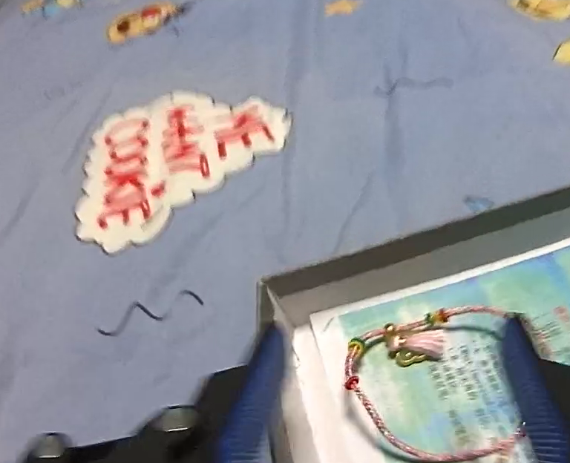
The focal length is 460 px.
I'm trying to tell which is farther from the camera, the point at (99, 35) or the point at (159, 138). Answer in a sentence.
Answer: Of the pair the point at (99, 35) and the point at (159, 138), the one farther out is the point at (99, 35).
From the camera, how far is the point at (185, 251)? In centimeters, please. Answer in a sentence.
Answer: The point at (185, 251) appears at a camera distance of 23.8 centimeters.
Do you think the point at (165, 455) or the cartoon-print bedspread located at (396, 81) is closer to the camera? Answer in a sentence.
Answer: In the comparison between the point at (165, 455) and the cartoon-print bedspread located at (396, 81), the closer to the camera is the point at (165, 455).
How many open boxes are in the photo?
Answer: There is one open box.
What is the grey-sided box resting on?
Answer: It is resting on a blue cloth with cartoon prints.
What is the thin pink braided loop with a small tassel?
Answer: A braided cord bracelet.
